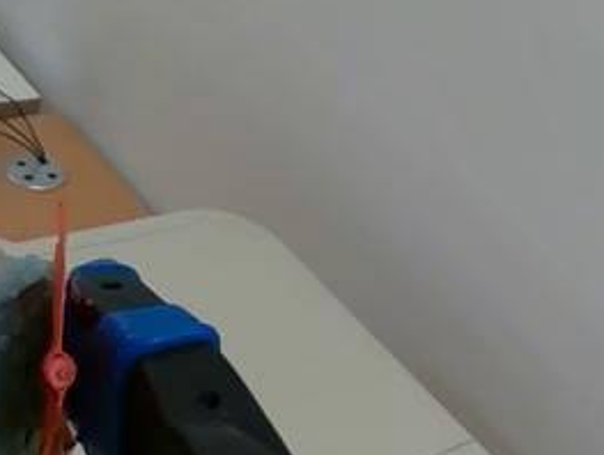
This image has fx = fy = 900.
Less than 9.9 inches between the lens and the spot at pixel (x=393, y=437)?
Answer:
No
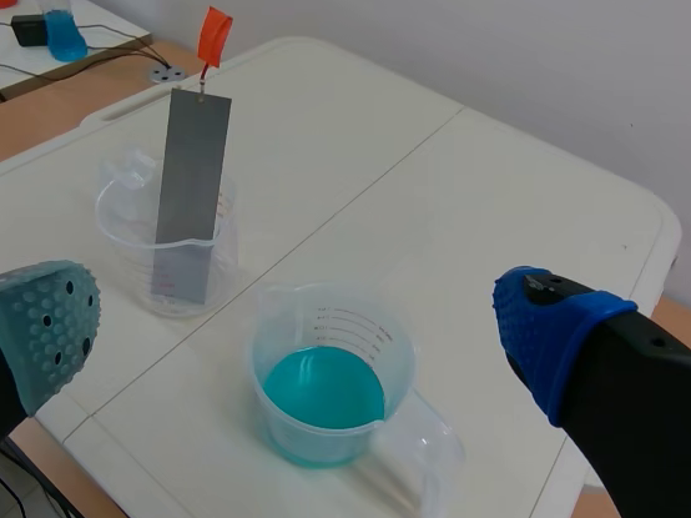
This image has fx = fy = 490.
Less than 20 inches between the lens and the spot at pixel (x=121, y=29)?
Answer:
No
